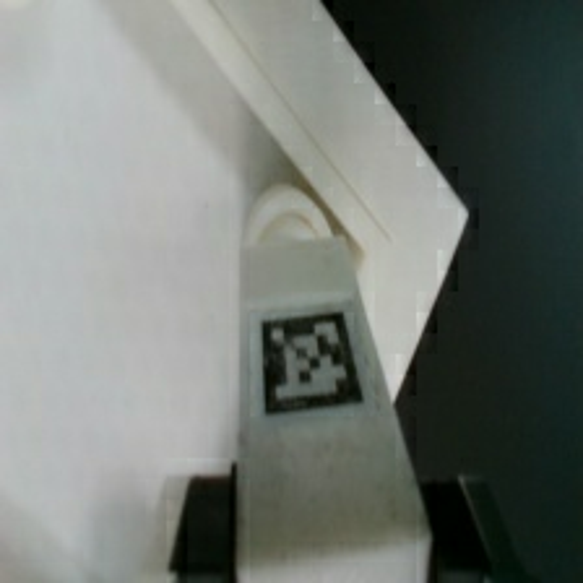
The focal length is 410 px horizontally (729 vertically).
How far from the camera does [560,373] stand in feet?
0.612

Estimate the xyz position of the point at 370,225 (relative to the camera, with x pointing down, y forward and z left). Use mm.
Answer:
(-12, 138, -25)

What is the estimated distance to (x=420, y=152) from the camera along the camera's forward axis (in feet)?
0.452

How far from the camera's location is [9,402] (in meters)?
0.153

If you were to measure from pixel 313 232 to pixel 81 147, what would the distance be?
0.084m

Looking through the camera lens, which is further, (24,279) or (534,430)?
(534,430)

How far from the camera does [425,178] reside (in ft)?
0.456

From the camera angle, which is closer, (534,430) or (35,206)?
(35,206)

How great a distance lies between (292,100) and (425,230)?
0.052 metres

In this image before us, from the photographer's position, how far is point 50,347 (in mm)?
153

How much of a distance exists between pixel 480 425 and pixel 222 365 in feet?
0.376

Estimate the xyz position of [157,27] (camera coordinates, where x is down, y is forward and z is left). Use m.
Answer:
(-0.051, 0.145, 0.048)

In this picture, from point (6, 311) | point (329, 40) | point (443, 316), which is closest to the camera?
point (329, 40)

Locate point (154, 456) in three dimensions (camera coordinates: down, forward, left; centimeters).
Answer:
(3.8, 16.3, 5.6)

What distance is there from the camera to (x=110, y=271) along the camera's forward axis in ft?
0.501

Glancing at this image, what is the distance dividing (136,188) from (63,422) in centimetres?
5.8

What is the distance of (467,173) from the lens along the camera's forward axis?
170mm

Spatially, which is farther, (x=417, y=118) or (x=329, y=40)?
(x=417, y=118)

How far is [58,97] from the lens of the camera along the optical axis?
14.3 cm

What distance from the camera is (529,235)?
177 mm

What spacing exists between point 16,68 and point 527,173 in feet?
0.643

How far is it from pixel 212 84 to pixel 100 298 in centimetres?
6.1

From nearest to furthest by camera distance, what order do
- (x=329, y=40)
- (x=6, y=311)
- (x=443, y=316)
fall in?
(x=329, y=40), (x=6, y=311), (x=443, y=316)
